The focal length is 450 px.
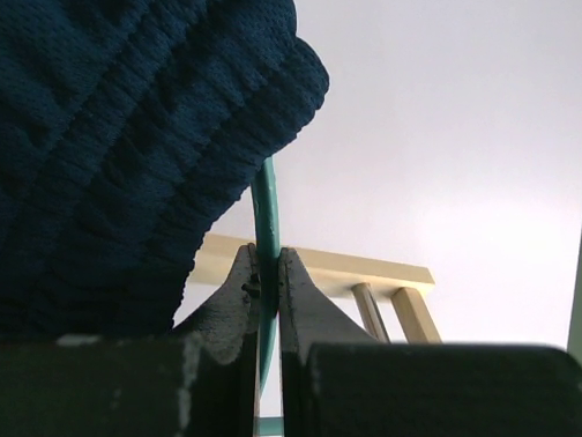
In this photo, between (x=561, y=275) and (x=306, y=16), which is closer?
(x=306, y=16)

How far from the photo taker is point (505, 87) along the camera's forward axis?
0.454 m

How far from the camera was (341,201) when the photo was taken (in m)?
0.373

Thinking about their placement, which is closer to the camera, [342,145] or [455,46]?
[342,145]

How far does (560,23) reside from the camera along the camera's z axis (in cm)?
49.2

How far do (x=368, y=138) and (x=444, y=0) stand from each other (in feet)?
0.512

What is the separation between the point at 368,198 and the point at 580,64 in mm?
327

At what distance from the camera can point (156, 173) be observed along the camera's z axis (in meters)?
0.100

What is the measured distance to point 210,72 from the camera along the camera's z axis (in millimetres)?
97

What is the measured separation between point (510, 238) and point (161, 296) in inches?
17.22

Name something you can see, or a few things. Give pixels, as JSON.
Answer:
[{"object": "thin teal hanger", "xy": [267, 214]}, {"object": "dark navy mesh shorts", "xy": [72, 98]}]

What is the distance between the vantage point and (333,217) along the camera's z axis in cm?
37.0

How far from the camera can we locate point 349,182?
14.77 inches

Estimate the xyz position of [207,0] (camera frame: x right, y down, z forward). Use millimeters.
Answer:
(-18, -47, 95)

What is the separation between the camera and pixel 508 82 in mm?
456

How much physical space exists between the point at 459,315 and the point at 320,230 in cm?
17.8

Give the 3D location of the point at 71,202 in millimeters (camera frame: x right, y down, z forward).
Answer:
(-47, -3, 94)

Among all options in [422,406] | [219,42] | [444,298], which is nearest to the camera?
[422,406]
